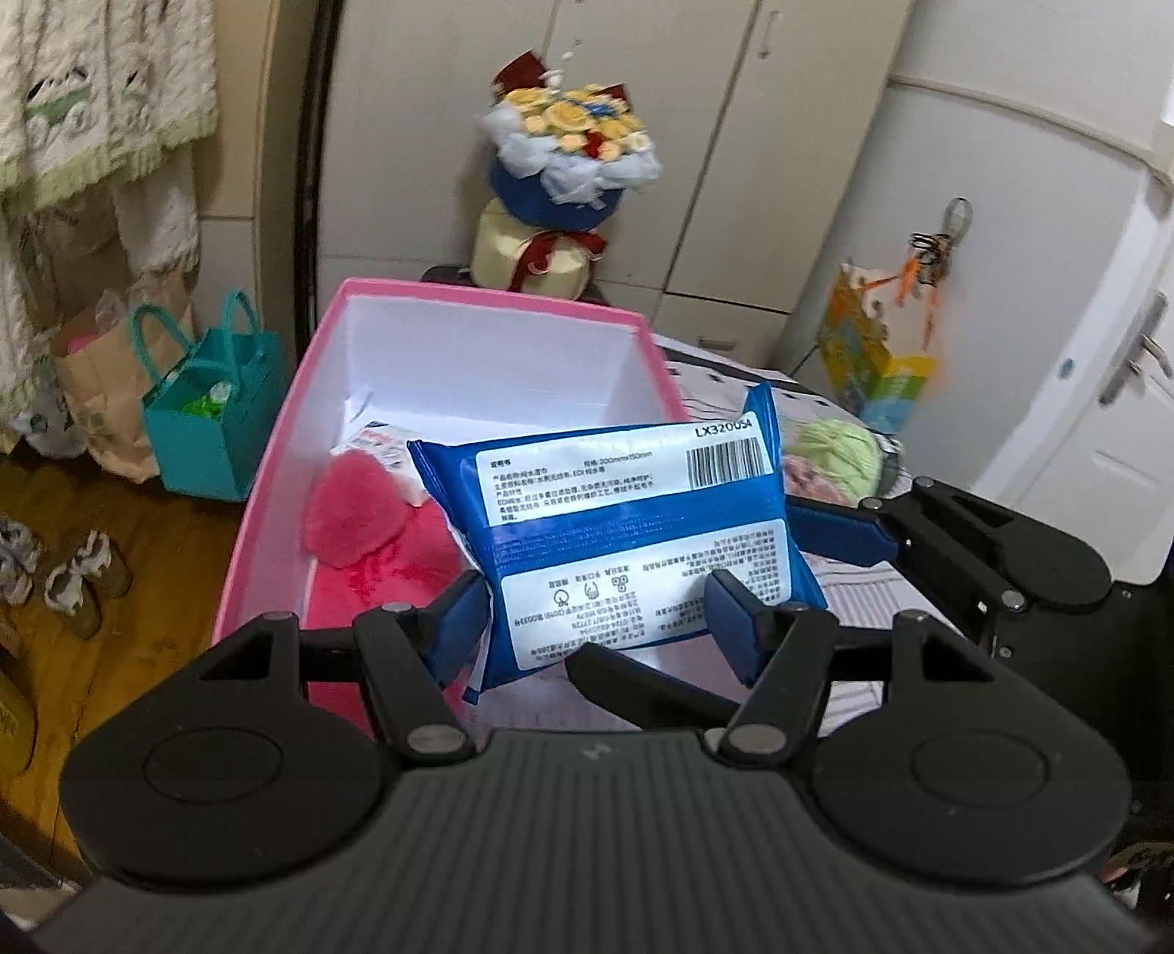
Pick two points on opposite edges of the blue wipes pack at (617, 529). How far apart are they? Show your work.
Physical span ≈ 6.7 cm
Opposite edges: (595, 427), (644, 649)
Span in the image = √((644 − 595)² + (649 − 427)²) = 227 px
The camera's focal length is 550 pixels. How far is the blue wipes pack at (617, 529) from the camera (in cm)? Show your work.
Distance from the camera = focal length × physical span / span in the image = 550 × 6.7 / 227 = 16.2 cm
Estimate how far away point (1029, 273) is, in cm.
62.1
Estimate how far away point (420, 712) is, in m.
0.07
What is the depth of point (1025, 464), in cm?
70.0
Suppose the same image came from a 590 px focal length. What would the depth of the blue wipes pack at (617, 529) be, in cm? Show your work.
Distance from the camera = focal length × physical span / span in the image = 590 × 6.7 / 227 = 17.4 cm
